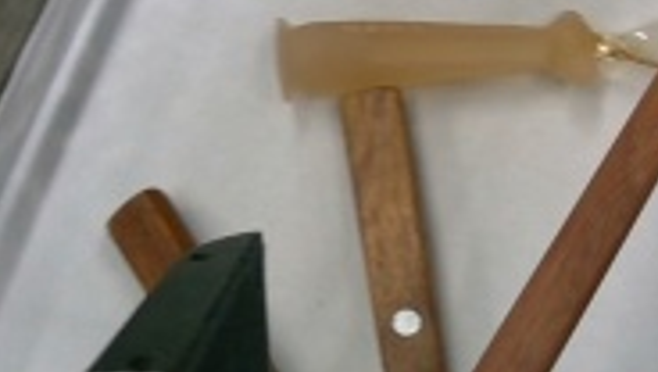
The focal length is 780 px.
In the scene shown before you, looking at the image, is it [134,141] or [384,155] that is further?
[134,141]

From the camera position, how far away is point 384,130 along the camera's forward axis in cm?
18.8

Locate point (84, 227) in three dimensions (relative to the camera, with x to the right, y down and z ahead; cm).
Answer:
(-6.1, 1.1, 20.2)

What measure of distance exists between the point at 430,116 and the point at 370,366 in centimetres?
6.6

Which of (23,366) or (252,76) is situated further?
(252,76)

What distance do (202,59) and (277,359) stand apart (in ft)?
0.281

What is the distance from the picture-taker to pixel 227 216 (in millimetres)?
197

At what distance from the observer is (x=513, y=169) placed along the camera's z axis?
190mm

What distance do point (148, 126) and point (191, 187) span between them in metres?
0.022

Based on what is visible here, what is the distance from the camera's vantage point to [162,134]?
0.688 ft

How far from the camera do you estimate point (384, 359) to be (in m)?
0.165

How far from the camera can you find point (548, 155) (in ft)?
0.622

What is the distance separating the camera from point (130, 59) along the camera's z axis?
0.724ft

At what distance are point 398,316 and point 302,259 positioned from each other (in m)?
0.032

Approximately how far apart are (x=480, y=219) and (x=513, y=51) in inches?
1.67

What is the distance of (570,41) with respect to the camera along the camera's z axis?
0.189 m

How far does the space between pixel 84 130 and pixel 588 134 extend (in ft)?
0.430

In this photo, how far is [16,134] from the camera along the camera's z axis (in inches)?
8.52

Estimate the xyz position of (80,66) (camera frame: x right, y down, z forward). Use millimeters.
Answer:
(-67, -32, 222)

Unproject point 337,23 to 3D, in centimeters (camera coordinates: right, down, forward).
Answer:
(0.3, -4.0, 19.5)
